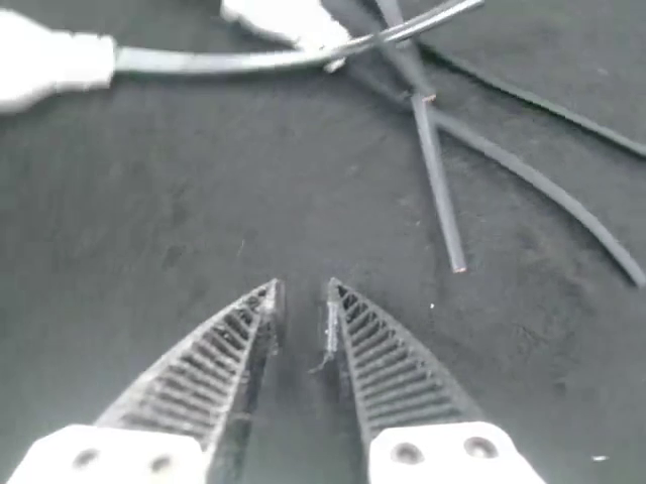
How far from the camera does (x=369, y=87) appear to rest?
0.152m

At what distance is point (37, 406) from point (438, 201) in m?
0.134

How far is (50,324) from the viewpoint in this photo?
13.1cm

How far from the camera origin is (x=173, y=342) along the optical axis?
0.443ft

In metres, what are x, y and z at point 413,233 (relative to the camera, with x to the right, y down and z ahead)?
(0.031, -0.001, 0.148)

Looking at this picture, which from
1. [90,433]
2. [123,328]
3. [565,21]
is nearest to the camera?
[90,433]

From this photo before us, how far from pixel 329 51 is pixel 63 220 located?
9.7 centimetres

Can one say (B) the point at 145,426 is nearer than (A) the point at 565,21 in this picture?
Yes

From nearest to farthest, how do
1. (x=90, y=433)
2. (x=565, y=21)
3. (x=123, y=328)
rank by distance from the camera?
(x=90, y=433)
(x=123, y=328)
(x=565, y=21)

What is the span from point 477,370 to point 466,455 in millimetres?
77

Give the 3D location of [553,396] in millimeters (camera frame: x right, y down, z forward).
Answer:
(76, 52, 148)

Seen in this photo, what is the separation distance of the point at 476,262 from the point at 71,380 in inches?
5.02

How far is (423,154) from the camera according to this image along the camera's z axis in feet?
0.497

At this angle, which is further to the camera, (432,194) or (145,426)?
(432,194)

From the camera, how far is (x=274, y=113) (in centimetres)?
14.7

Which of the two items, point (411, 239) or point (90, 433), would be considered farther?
point (411, 239)

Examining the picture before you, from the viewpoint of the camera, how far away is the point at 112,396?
13.1 centimetres

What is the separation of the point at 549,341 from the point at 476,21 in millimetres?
111

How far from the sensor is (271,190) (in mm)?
144

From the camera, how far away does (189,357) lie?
0.314 ft

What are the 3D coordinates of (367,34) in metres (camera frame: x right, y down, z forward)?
(0.017, -0.066, 0.152)

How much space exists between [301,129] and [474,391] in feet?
0.327

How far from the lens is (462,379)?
0.145 metres
